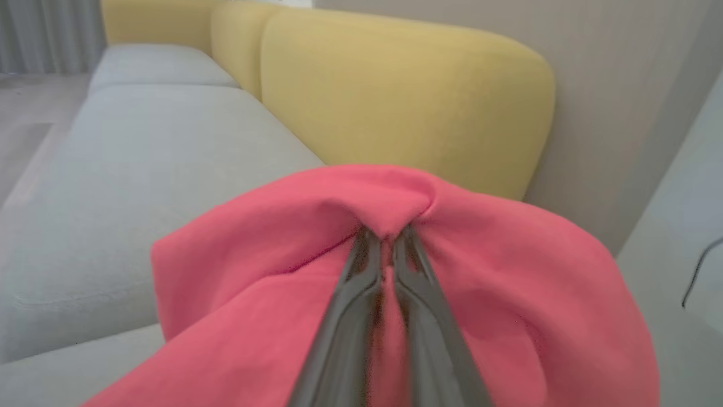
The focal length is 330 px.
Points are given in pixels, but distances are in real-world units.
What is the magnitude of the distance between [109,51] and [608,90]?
230.9 cm

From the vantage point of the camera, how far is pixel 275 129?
0.962 metres

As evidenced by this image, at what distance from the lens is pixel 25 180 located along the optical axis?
48.92 inches

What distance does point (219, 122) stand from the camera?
35.59 inches

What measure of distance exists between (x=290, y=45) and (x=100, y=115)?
0.558m

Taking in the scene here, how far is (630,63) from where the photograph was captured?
523mm

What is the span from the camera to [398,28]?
0.661m

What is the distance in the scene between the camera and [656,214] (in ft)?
2.336

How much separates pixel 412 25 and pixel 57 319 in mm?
729

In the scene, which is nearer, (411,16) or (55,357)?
(55,357)

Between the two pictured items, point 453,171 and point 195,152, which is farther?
point 195,152

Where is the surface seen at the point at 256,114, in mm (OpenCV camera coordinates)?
(-332, -283, 1064)

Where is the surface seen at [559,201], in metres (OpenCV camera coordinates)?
(0.424, -0.004, 0.669)

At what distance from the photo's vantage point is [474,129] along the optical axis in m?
0.523

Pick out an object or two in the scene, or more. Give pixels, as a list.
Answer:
- garment [526,283]

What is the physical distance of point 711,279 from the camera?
0.638 meters

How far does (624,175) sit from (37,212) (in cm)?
99.3
